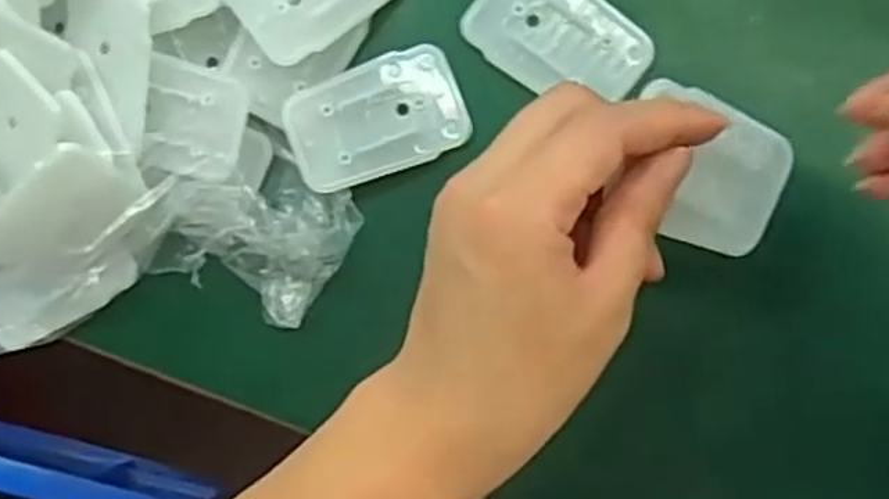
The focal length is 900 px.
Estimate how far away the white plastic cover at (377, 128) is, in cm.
35.6
